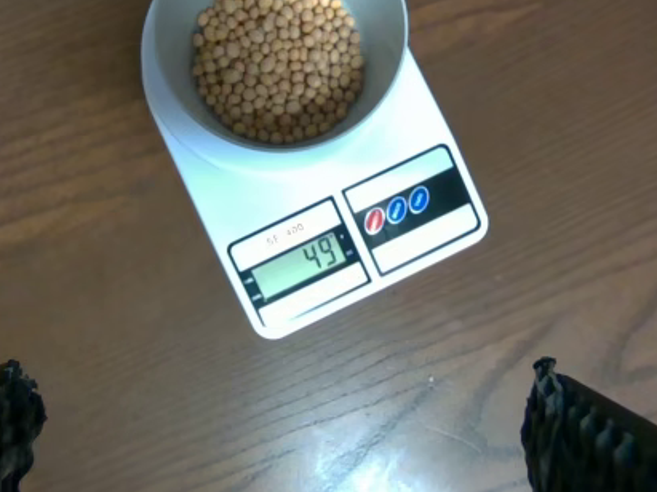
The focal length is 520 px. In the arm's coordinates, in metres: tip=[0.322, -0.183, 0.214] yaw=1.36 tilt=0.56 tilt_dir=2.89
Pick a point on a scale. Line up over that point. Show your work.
Scale: at (331, 216)
Going straight down, the gripper lands at: (274, 314)
Gap right in the image ≈ 0.032 m
Gap up in the image ≈ 0.056 m
Image right, in the arm's axes = (cos(yaw), sin(yaw)) = (cos(1.36), sin(1.36)) = (0.209, 0.978)
Image up, in the arm's axes = (-sin(yaw), cos(yaw)) = (-0.978, 0.209)
Move = gap right · image right + gap up · image up = 0.032 · (0.209, 0.978) + 0.056 · (-0.978, 0.209) = (-0.048, 0.043) m
New position = tip + move = (0.322, -0.183) + (-0.048, 0.043) = (0.274, -0.140) m
Length of the move = √((-0.048)² + 0.043²) = 0.064 m
Lined up to begin with (within 0.02 m)? 0.064 ≥ 0.02, so no
